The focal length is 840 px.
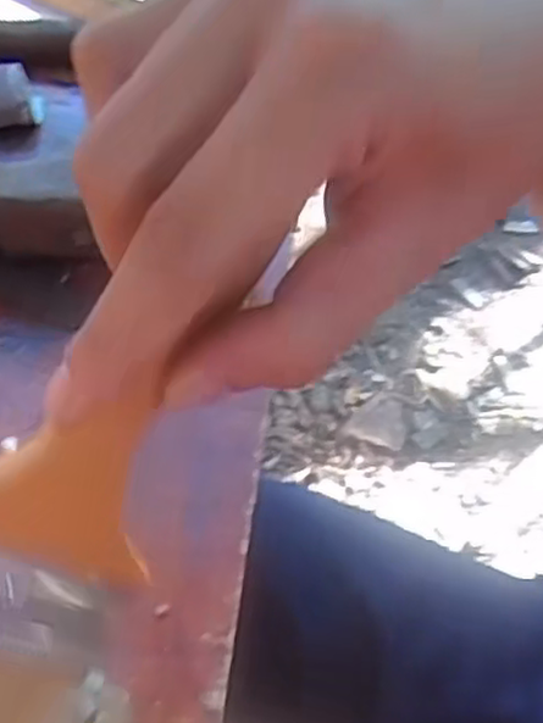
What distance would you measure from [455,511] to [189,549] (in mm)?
1196

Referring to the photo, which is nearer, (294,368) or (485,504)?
(294,368)

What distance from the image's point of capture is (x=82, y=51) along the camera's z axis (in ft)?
0.65

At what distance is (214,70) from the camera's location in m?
0.16

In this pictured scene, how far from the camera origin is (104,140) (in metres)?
0.16

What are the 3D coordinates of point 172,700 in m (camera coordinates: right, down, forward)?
(-0.030, 0.100, 0.255)

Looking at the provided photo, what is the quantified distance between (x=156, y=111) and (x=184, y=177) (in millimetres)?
15

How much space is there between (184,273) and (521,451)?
1.46 metres

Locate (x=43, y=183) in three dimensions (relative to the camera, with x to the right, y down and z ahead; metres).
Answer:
(-0.098, -0.076, 0.349)

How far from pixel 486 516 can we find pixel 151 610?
4.035ft

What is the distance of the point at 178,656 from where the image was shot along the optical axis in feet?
0.86

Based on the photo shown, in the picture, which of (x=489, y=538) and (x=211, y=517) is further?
(x=489, y=538)

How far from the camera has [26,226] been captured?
348mm

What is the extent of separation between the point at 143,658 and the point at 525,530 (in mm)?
1256

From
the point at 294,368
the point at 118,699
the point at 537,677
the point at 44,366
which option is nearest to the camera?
the point at 294,368

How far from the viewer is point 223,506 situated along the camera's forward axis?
11.74 inches

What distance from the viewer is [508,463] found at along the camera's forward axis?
1.51 metres

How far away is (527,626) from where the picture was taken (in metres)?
0.48

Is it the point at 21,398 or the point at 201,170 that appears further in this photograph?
the point at 21,398

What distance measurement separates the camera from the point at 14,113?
416 millimetres

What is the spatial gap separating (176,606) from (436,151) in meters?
0.17

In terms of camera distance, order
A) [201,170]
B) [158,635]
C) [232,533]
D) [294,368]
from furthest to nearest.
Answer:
[232,533] → [158,635] → [294,368] → [201,170]

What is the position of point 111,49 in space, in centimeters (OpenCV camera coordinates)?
(-3.8, -7.5, 19.3)
